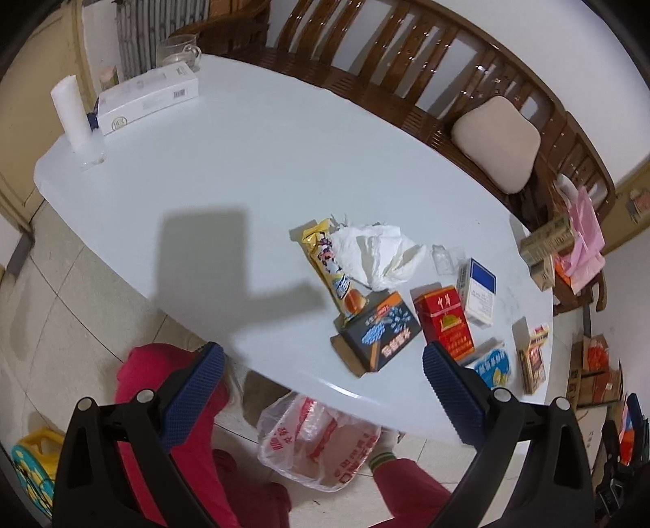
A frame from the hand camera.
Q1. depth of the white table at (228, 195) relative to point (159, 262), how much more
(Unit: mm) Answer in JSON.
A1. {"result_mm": 46}

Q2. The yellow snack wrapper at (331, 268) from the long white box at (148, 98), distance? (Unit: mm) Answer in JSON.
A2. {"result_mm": 400}

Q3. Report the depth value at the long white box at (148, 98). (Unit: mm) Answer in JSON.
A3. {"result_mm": 250}

